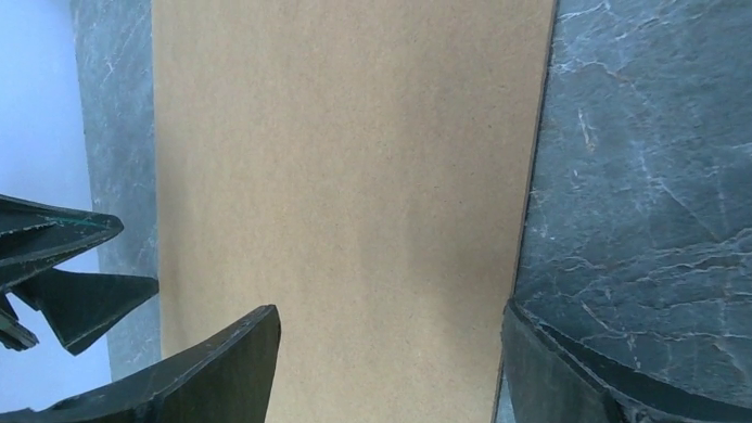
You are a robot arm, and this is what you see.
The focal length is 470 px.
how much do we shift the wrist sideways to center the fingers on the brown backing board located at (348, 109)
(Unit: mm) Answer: Looks like 17 millimeters to the left.
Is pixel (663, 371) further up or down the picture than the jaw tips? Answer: In the picture, pixel (663, 371) appears further down.
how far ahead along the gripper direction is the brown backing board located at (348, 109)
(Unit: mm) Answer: About 94 millimeters, forward only.
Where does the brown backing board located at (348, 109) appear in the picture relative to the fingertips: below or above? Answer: The brown backing board located at (348, 109) appears above the fingertips in the picture.
